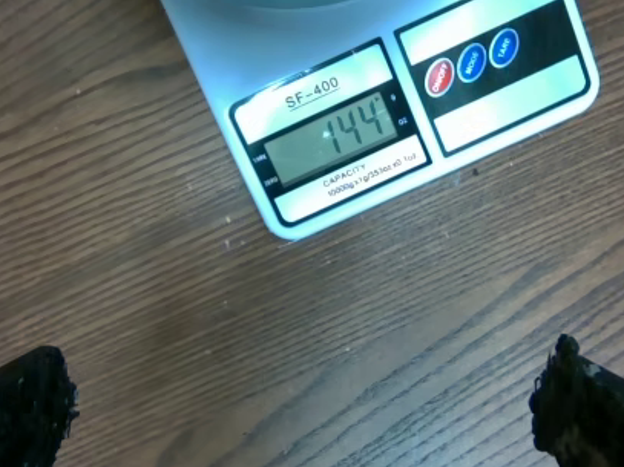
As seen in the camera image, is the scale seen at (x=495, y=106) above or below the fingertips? above
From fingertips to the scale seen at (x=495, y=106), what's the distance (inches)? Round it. 6
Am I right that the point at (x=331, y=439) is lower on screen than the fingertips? yes
